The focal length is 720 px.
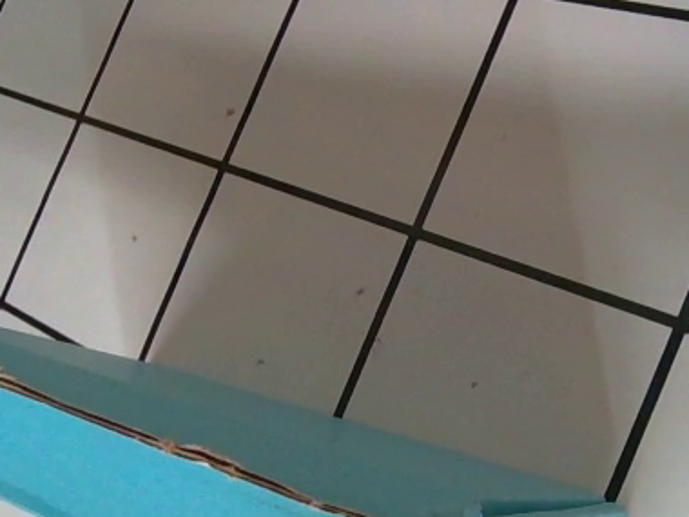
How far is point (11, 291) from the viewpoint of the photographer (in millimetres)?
368

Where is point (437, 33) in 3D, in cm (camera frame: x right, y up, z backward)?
(3.7, 8.8, -28.6)

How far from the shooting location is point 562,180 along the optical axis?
245mm

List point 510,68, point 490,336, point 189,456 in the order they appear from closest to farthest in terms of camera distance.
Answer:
1. point 189,456
2. point 490,336
3. point 510,68

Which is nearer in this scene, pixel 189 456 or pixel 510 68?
pixel 189 456

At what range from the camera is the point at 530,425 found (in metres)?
0.228

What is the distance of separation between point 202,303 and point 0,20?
9.20 inches

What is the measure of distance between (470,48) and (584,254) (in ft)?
0.311

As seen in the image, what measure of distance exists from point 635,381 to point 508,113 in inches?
4.22

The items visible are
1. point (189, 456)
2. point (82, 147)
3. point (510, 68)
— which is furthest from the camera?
point (82, 147)

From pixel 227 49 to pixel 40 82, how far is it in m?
0.121

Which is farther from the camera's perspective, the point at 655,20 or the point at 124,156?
the point at 124,156

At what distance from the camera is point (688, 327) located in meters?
0.213

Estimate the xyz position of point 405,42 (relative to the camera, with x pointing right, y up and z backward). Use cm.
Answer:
(2.5, 8.6, -29.3)

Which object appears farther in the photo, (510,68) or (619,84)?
(510,68)

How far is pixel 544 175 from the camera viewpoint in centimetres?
24.9

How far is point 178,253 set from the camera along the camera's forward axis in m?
0.322

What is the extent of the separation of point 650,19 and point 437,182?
0.303 ft

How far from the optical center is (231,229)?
0.311 metres

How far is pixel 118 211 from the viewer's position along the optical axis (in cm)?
34.6

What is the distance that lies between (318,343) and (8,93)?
0.813 feet

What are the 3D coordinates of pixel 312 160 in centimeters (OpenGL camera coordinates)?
(-1.2, 3.9, -29.9)

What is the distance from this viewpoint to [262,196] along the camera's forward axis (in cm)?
30.8
